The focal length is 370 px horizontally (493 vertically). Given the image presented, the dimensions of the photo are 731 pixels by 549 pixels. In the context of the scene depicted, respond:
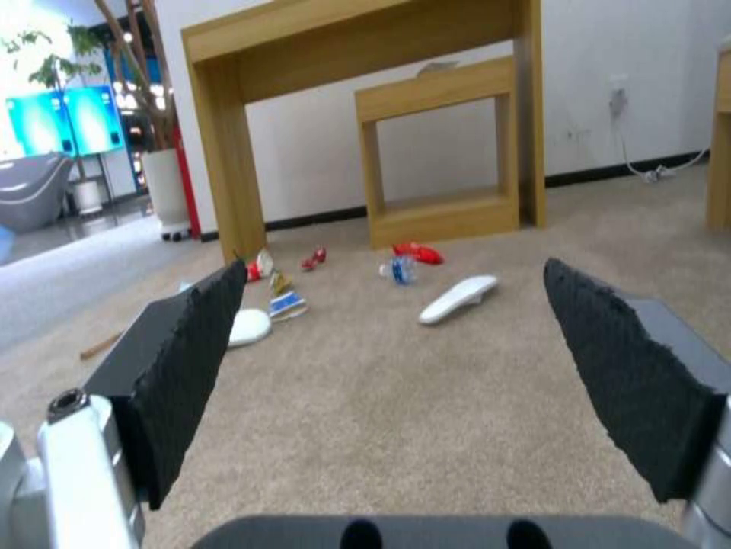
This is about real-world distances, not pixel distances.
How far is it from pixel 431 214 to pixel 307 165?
96.2 cm

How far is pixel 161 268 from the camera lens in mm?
1948

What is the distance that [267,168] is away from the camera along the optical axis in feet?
7.125

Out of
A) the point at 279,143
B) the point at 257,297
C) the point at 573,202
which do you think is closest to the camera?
the point at 257,297

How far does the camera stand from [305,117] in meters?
2.071

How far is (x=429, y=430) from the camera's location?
59.0 centimetres

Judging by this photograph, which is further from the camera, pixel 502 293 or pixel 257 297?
pixel 257 297

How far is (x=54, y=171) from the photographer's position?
5.594 m

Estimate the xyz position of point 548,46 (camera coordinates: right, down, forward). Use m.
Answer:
(0.902, -0.843, 1.768)

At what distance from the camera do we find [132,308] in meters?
1.443

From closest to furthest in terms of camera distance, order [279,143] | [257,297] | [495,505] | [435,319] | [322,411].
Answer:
[495,505]
[322,411]
[435,319]
[257,297]
[279,143]

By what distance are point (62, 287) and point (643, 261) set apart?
2.615 meters

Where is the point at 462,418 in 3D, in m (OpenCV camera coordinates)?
(0.161, 0.174, 0.599)

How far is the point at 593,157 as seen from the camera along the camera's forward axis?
180.9cm

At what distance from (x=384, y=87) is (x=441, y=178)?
2.388 ft

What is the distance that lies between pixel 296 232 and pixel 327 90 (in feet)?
2.018

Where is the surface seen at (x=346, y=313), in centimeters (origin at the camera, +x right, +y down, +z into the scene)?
(-5.1, 7.7, 102.6)

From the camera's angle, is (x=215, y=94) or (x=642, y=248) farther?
(x=215, y=94)

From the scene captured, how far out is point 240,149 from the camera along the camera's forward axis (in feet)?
5.855

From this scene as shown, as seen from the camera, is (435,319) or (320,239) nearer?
(435,319)

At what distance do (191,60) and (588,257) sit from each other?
153.0 centimetres

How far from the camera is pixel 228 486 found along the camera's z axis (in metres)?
0.568

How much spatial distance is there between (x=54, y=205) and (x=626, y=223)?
7147mm
